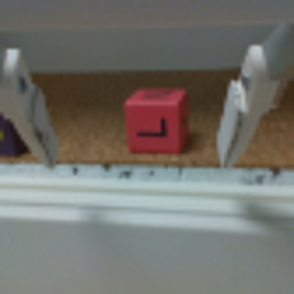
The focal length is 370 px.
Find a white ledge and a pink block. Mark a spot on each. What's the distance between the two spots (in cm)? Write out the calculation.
White ledge: pixel (141, 197), depth ≈ 21.6 cm
Pink block: pixel (155, 124), depth ≈ 23.6 cm
Gap across the image ≈ 4.5 cm
Depth gap = 23.6 - 21.6 = 2.0 cm
Straight-line distance = sqrt(gap across the image^2 + depth gap^2) = sqrt(4.5^2 + 2.0^2) = 4.9 cm
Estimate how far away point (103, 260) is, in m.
0.194
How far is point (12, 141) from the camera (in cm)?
24.7
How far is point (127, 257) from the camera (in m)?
0.191
